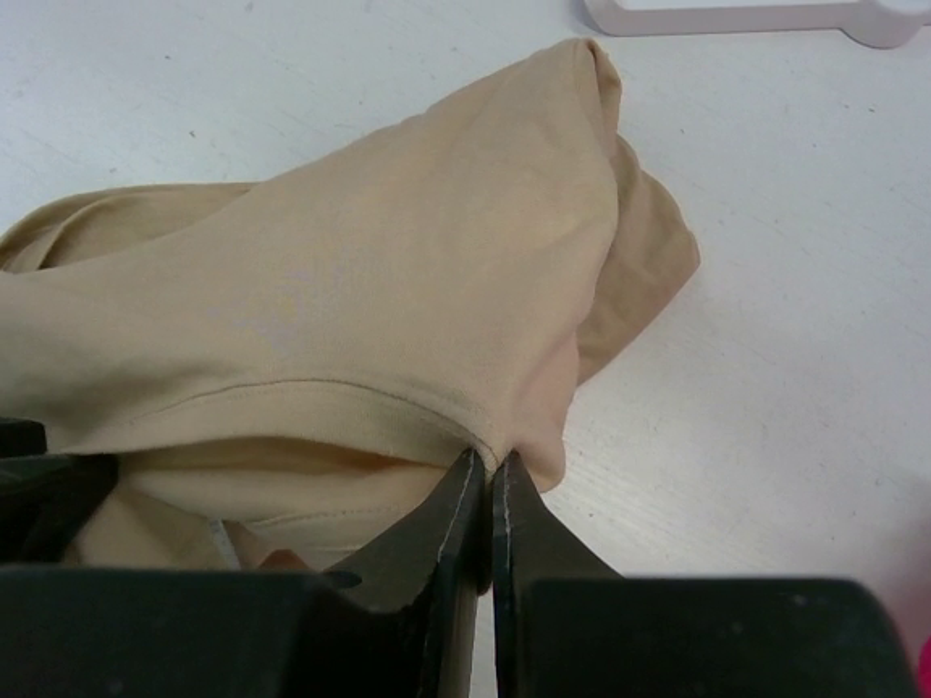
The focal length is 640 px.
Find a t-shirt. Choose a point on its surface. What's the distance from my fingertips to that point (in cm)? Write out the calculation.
Where the fingertips would meet: pixel (490, 467), depth ≈ 14.9 cm
T-shirt: pixel (356, 291), depth ≈ 21.3 cm
Ahead = object depth − fingertip depth = 21.3 − 14.9 = 6.4 cm
Right of the fingertips ≈ -4.8 cm
Down from the fingertips ≈ -5.2 cm
Distance = √(ahead² + right² + down²) = √(6.4² + (-4.8)² + (-5.2)²) = 9.5 cm
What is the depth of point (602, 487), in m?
0.310
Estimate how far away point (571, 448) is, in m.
0.312
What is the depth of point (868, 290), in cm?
34.4
